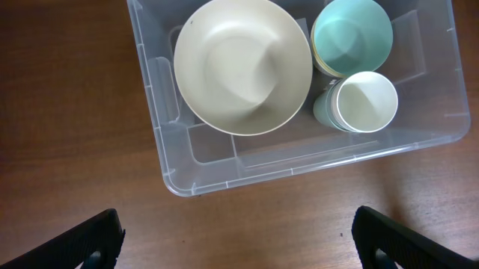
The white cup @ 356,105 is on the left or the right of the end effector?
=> Right.
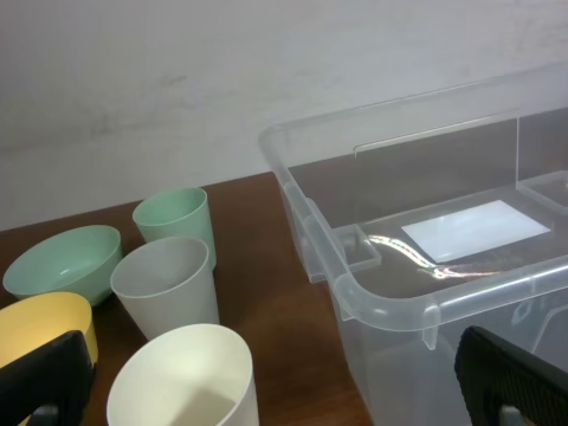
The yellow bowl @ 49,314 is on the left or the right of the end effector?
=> Left.
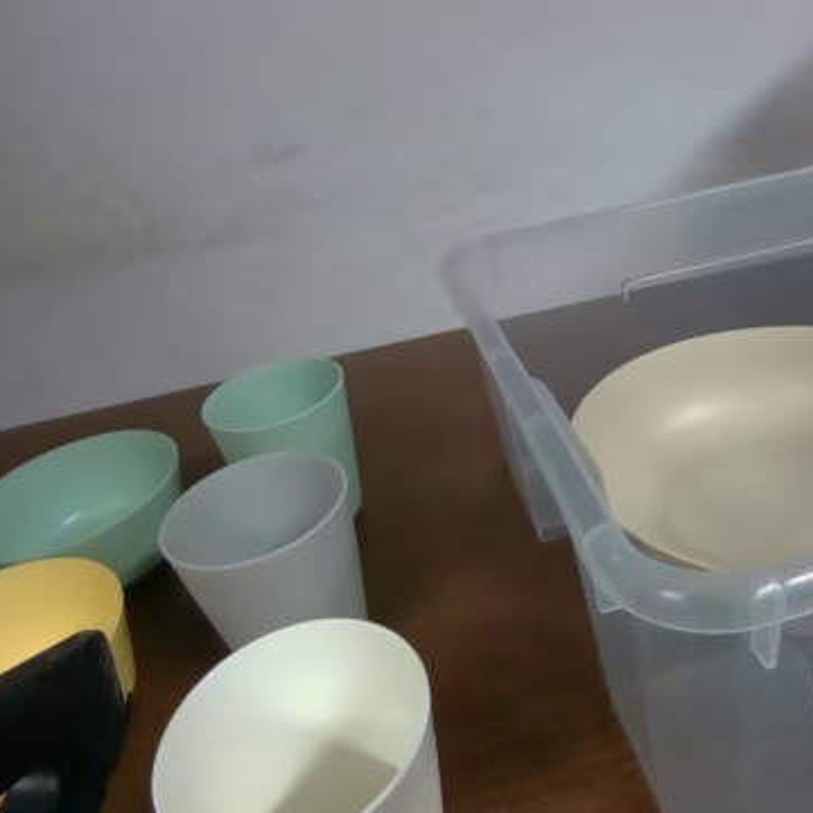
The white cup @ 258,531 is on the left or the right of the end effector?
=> Left.
